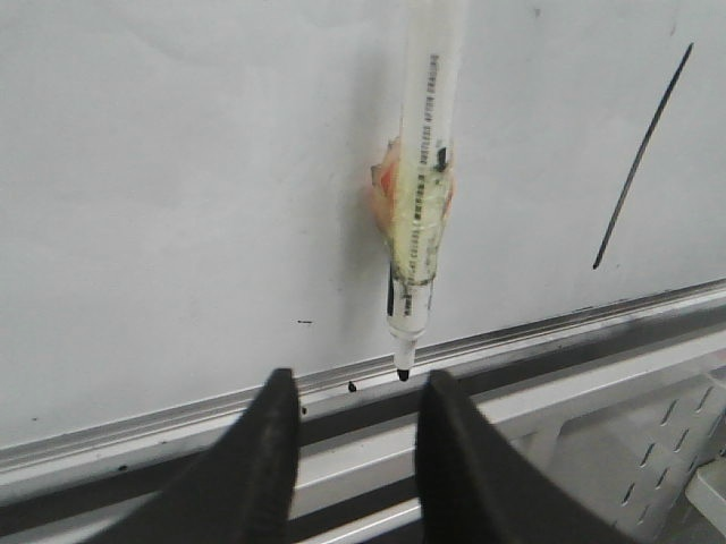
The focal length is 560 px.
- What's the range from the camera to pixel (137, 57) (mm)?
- 135 mm
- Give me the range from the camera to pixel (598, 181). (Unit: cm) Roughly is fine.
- 23 cm
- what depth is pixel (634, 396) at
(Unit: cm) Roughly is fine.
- 33 cm
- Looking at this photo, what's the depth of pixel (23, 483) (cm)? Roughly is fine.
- 17 cm
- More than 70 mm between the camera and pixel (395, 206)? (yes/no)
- yes
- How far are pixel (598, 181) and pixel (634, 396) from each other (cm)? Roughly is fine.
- 17 cm
